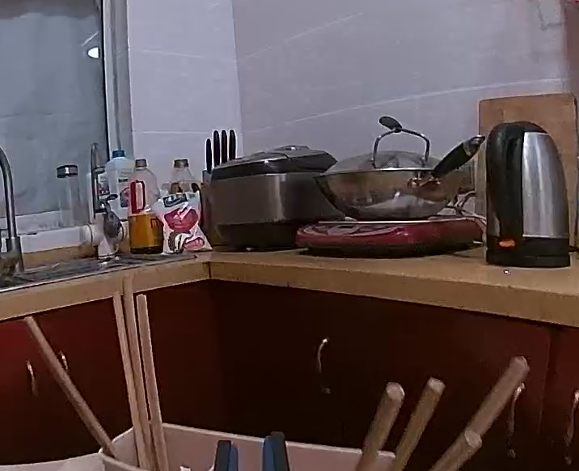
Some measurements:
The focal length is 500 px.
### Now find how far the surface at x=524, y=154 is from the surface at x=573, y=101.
16.6 in

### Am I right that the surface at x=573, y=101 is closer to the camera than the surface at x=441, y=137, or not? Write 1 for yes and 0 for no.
1

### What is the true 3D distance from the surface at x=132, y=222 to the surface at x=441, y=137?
34.1 in

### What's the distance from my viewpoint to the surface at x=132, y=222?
52.8 in

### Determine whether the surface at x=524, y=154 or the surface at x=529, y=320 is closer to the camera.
the surface at x=529, y=320

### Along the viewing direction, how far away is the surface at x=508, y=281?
23.6 in

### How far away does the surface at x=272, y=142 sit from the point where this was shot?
67.4 in

